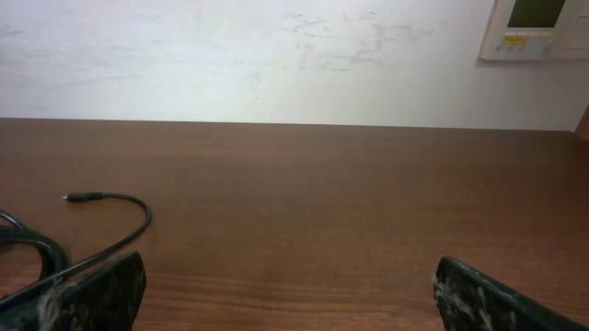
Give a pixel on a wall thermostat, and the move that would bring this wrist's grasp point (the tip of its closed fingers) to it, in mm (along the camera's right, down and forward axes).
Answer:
(533, 27), offset (415, -271, 414)

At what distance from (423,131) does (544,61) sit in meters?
0.241

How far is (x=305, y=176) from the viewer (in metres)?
0.461

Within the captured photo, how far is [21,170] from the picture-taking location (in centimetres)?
46.5

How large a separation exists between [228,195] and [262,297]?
0.170m

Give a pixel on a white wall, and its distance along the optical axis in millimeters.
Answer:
[275, 55], 564 millimeters

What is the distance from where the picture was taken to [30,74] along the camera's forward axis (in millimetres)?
596

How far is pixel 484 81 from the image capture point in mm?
572

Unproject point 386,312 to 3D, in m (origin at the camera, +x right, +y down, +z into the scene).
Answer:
(0.085, 0.132, 0.265)

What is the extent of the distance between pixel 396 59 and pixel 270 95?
0.251 m

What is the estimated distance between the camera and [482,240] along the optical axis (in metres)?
0.345

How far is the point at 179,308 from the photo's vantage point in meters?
0.265

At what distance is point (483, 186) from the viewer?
1.448ft

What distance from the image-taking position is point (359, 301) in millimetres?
275

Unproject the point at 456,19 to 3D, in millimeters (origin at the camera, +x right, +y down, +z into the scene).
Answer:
(292, -256, 523)

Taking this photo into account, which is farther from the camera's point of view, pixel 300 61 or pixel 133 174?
pixel 300 61

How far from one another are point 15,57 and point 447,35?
2.709 ft

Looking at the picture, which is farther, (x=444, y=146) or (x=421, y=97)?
(x=421, y=97)

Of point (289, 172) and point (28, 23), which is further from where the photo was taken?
point (28, 23)
